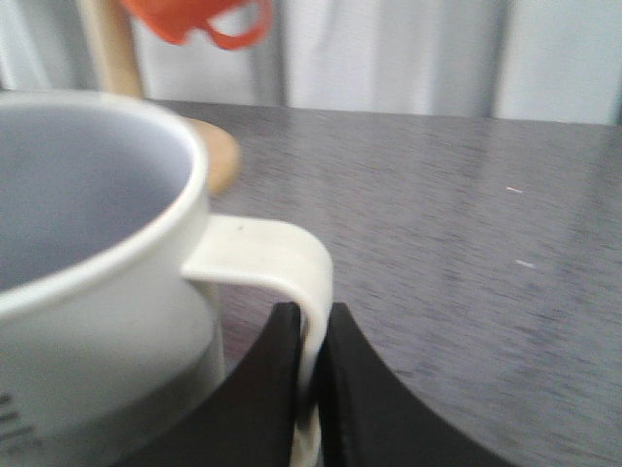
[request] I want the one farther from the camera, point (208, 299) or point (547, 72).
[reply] Point (547, 72)
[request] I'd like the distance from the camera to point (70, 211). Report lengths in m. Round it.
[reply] Approximately 0.11 metres
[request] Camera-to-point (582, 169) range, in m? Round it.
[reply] Approximately 0.33 metres
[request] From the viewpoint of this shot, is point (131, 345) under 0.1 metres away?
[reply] Yes
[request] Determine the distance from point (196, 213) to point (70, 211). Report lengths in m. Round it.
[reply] Approximately 0.05 metres
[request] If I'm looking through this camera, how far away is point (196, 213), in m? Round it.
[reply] Approximately 0.08 metres
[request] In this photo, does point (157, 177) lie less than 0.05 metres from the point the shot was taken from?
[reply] No
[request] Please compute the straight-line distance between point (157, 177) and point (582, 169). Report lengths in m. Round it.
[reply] Approximately 0.32 metres
